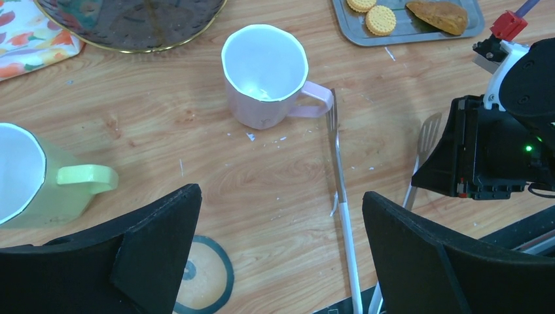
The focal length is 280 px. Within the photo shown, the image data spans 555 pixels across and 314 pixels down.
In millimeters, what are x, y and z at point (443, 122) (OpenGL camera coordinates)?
(239, 56, -417)

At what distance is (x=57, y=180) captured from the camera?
8.98 inches

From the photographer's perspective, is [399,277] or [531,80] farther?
[531,80]

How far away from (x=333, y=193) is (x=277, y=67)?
17.1cm

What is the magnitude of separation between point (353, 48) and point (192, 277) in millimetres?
381

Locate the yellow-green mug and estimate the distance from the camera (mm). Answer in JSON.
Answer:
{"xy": [26, 176], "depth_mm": 282}

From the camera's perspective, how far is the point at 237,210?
34.1cm

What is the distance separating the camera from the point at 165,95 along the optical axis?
0.361m

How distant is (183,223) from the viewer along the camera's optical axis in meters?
0.124

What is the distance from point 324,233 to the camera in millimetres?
350

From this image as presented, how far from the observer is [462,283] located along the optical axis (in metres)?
0.066

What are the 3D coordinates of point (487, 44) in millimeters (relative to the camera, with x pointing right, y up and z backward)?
(197, 110, -267)

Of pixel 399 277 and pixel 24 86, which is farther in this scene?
pixel 24 86

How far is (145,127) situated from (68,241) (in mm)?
302

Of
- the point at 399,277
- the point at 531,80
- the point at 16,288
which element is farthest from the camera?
the point at 531,80

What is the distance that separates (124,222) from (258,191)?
261 millimetres

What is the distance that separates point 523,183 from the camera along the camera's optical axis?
27.3 centimetres

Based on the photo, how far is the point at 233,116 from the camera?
356 mm

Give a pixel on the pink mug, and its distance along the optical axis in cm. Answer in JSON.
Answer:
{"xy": [264, 76], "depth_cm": 34.7}
